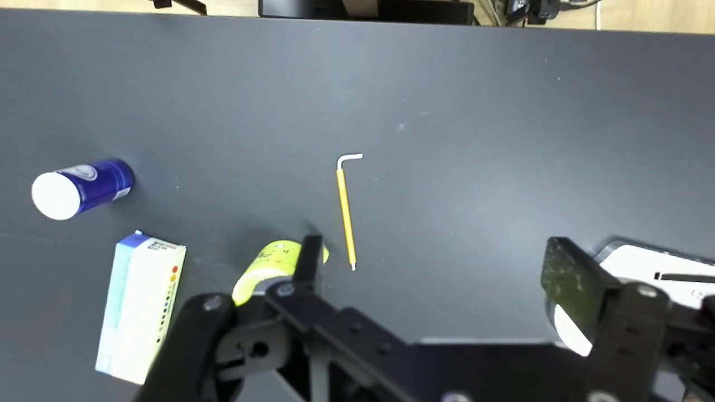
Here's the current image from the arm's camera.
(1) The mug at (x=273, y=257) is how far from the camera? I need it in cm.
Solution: About 49.9 cm from the camera.
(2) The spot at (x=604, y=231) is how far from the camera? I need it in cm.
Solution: About 54.0 cm from the camera.
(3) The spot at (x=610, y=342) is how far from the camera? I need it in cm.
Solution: About 8.7 cm from the camera.
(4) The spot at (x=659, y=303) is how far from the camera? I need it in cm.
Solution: About 11.0 cm from the camera.
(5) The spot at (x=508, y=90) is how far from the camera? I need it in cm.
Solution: About 49.6 cm from the camera.
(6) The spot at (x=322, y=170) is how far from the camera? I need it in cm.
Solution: About 53.2 cm from the camera.
